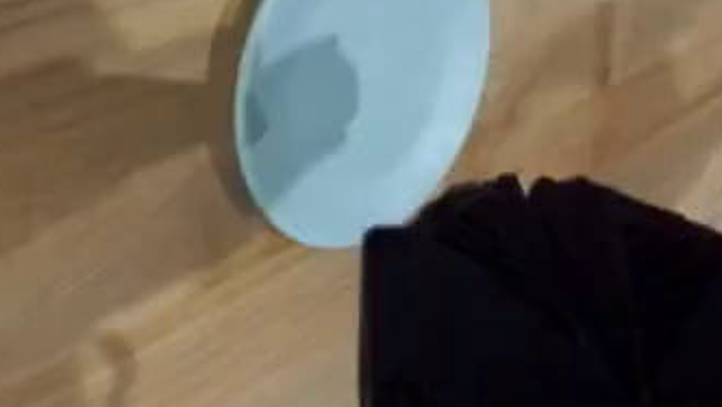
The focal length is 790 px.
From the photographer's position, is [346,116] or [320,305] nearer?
[346,116]

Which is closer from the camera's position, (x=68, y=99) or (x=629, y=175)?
(x=68, y=99)

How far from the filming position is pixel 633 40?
392mm

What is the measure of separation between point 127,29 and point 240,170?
59 millimetres

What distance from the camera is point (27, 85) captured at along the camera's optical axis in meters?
0.181

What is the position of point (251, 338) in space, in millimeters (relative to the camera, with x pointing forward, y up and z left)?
(267, -44, 37)

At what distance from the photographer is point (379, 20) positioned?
25.1 centimetres

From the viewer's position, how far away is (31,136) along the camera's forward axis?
186 mm

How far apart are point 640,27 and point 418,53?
0.575 ft

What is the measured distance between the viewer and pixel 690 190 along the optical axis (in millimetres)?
521

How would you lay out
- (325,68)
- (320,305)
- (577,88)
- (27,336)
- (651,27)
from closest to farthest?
(27,336) < (325,68) < (320,305) < (577,88) < (651,27)

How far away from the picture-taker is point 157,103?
208 millimetres

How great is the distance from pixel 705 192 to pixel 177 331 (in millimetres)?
420

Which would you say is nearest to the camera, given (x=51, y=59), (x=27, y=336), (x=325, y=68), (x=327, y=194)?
(x=51, y=59)

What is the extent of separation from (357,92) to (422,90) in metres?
0.033

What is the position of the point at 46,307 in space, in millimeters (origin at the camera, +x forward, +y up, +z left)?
(206, -27, 81)

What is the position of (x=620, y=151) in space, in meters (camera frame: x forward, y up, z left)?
(0.424, 0.028, -0.138)

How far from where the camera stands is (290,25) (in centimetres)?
22.4

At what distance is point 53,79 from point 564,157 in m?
0.261

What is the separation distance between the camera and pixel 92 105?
0.638 ft

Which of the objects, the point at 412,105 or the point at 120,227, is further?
the point at 412,105

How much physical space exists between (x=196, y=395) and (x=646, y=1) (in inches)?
11.21

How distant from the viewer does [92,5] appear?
0.185m
